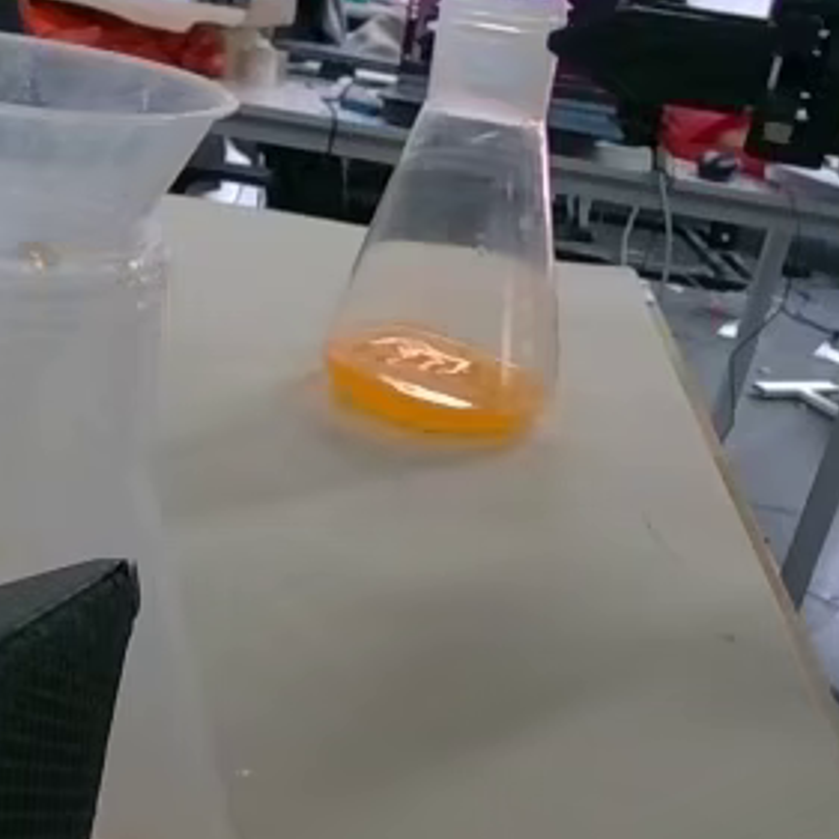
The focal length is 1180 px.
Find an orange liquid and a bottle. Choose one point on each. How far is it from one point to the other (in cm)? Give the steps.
Orange liquid: pixel (404, 377), depth ≈ 45.4 cm
Bottle: pixel (443, 332), depth ≈ 44.3 cm
Difference in the image plane ≈ 2.1 cm
Depth difference = 45.4 - 44.3 = 1.1 cm
Total distance = √(difference in the image plane² + depth difference²) = √(2.1² + 1.1²) = 2.4 cm
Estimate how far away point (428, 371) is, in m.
0.451
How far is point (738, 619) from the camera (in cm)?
36.4
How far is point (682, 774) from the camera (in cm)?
28.5
